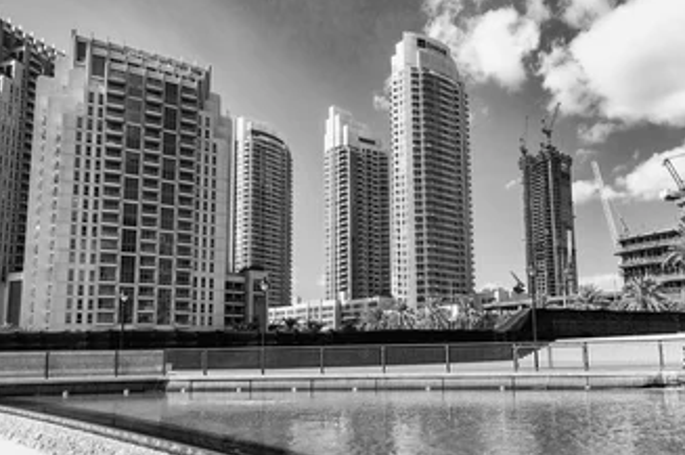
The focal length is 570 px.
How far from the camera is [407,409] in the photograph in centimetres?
1424

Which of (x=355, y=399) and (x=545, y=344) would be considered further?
(x=545, y=344)

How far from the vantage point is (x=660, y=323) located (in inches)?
1614

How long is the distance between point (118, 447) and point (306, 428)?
3566 mm

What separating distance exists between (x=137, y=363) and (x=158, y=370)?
4.06 ft

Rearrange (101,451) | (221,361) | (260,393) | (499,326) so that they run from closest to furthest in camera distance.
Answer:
(101,451), (260,393), (221,361), (499,326)

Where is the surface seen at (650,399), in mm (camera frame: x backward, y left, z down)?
(-15523, -8865, 4967)

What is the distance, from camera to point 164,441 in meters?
8.19

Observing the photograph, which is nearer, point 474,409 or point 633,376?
point 474,409

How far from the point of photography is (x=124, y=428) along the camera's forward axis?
32.3 ft

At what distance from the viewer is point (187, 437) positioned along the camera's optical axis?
349 inches

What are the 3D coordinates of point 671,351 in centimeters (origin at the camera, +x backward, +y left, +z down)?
(-2406, -1455, 551)

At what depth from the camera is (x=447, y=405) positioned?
15.1m

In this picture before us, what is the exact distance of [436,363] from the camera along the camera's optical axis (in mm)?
25949

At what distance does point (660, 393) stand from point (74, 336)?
3395cm

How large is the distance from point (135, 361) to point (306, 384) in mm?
9518

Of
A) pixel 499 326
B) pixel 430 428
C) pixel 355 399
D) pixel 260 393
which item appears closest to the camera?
pixel 430 428

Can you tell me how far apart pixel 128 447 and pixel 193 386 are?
15890 mm

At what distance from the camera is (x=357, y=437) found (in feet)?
31.6

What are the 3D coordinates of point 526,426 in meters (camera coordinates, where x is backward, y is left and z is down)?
(-10.49, -3.57, 3.87)

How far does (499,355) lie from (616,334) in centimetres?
1684

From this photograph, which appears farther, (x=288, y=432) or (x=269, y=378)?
(x=269, y=378)

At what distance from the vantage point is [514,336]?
33808mm
